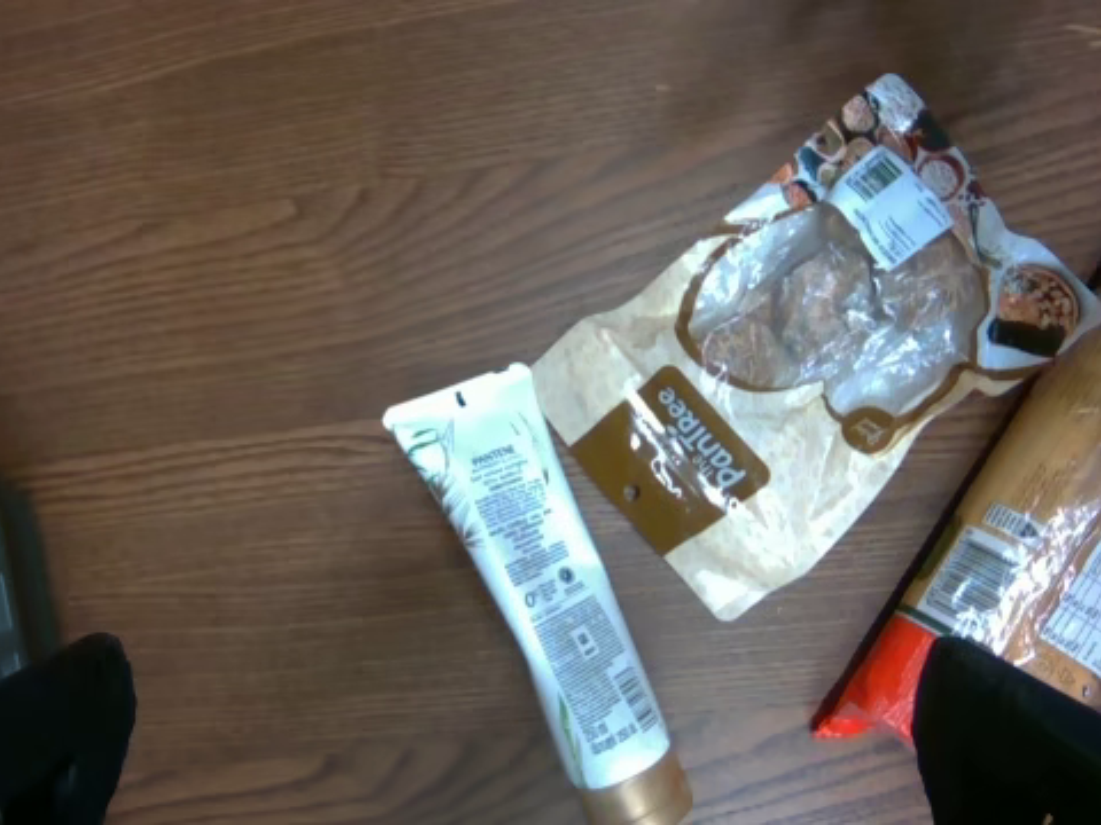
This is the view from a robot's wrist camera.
- Check whether the packet at (742, 397) measures more than 6 centimeters from side to side. Answer yes or no.
- yes
- What would a ruler say the packet at (742, 397) is, lengthwise? No need to be exact. Use a full sentence.
- Physically, the packet at (742, 397) is about 22 centimeters in length.
